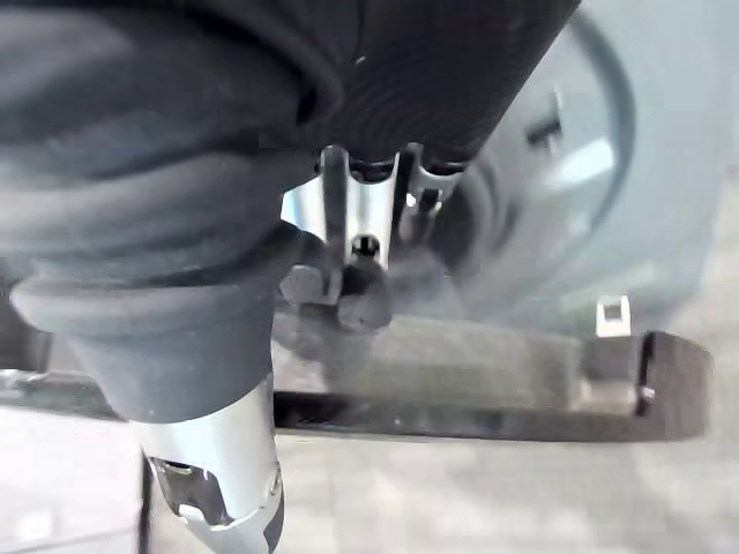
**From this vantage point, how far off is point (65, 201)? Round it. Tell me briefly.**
Approximately 4 cm.

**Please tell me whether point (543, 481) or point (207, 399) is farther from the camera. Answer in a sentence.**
Point (543, 481) is the more distant one.

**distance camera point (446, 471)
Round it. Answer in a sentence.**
Point (446, 471) sits about 63 cm away.

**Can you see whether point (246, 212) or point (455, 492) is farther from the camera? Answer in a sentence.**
Point (455, 492), it's more distant.

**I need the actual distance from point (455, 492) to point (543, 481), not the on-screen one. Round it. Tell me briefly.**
Somewhere around 15 cm.

